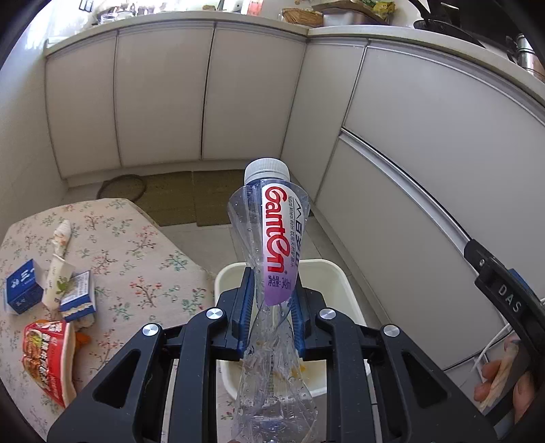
the spot at <356, 189> distance from the floral table at pixel <136, 259> (inches) = 23
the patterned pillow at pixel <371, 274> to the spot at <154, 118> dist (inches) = Not in this picture
